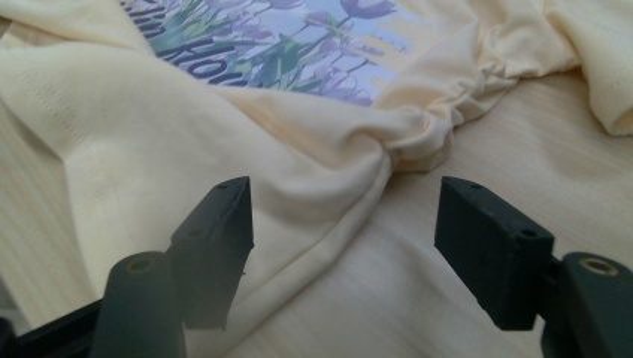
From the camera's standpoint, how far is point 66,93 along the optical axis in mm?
135

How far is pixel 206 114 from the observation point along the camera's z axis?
125 millimetres

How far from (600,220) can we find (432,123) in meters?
0.075

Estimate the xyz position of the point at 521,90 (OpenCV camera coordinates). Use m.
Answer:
(0.105, -0.045, 0.163)

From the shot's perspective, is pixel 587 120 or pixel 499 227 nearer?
pixel 499 227

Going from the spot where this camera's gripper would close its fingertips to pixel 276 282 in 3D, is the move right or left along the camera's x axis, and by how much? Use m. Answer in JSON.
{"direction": "left", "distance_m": 0.023}

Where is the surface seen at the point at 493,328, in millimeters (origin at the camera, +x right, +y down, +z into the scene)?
(59, 50, 107)

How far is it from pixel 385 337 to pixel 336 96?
110 mm

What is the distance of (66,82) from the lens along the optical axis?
0.136m

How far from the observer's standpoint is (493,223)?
0.072 metres

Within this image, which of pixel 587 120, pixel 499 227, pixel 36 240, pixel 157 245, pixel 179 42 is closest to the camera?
pixel 499 227

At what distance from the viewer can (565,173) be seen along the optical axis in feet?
0.449

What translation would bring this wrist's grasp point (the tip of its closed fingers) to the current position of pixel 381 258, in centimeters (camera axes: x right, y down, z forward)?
(1.6, 2.1, 0.8)

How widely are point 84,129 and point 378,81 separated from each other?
136mm

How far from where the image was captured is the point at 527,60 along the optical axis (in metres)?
0.157

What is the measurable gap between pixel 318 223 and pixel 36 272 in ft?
0.354

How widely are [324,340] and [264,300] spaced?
0.024m

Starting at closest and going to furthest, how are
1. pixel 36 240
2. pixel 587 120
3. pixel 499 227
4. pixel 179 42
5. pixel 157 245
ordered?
pixel 499 227
pixel 157 245
pixel 36 240
pixel 587 120
pixel 179 42

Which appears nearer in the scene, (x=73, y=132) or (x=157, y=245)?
(x=157, y=245)

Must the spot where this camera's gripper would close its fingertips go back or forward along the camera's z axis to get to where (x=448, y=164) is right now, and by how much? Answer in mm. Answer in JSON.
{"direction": "forward", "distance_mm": 29}

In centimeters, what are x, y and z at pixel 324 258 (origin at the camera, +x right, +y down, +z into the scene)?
(0.4, 2.9, 12.0)

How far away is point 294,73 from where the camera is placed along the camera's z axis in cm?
17.2

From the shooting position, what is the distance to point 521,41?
0.162 meters

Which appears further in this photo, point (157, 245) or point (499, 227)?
point (157, 245)

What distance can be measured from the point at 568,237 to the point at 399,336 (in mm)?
76

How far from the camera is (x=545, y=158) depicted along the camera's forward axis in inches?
5.55

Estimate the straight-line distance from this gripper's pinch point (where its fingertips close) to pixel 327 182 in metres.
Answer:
0.018
